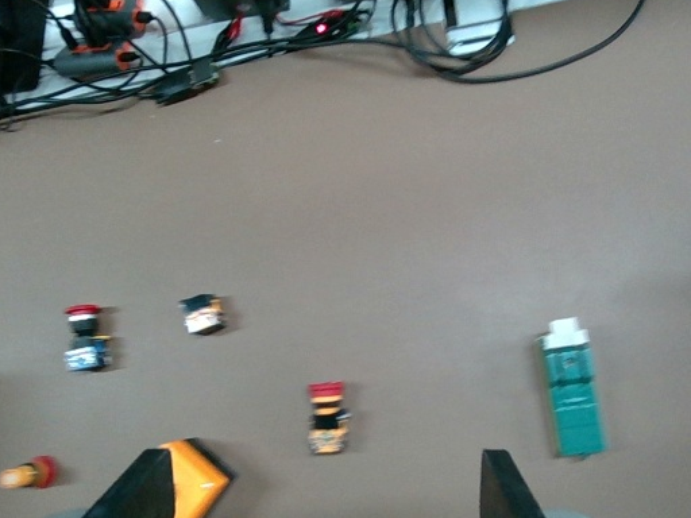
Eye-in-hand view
point 466,437 camera distance: 54.4 cm
farther object (point 535,4 | the load switch at 570,394): Point 535,4
point 267,223 distance to camera: 65.0 cm
line length point 466,437 to point 535,4: 52.1 cm
farther from viewpoint point 47,510 vs point 43,38: Point 43,38
point 405,449 to the load switch at 570,394 straight line: 18.2 cm
